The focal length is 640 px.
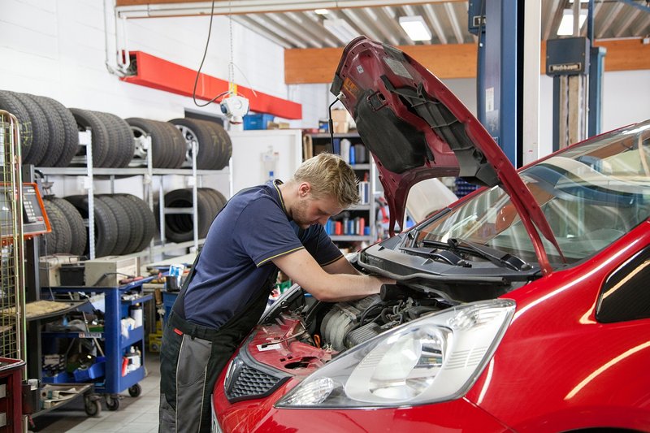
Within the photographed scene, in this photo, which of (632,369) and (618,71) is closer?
(632,369)

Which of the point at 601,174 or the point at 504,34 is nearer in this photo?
the point at 601,174

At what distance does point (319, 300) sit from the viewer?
2295mm

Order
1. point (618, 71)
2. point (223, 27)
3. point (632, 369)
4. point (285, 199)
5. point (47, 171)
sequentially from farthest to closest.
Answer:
point (618, 71) → point (223, 27) → point (47, 171) → point (285, 199) → point (632, 369)

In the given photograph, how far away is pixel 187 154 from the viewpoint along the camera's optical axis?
26.8 feet

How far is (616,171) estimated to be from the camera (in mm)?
2049

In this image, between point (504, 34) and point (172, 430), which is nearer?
point (172, 430)

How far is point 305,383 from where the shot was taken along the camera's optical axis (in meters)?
1.61

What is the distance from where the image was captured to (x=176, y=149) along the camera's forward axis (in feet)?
24.1

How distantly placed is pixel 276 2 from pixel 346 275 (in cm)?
591

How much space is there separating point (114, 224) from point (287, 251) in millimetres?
4247

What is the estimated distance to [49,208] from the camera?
5043 millimetres

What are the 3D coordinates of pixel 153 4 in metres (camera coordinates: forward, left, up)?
(7.53, 2.02, 2.49)

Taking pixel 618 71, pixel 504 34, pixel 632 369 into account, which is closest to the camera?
pixel 632 369

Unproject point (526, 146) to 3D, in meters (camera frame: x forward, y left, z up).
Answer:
(3.65, -1.15, 0.40)

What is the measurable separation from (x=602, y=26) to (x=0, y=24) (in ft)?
36.1

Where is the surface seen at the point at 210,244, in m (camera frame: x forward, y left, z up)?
(2.24, 0.40, -0.10)

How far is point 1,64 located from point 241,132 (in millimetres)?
3638

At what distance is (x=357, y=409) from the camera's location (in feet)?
4.70

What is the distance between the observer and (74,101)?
6891mm

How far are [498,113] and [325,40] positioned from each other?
991 centimetres

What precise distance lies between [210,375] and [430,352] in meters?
1.00

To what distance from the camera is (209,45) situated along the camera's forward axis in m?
10.0
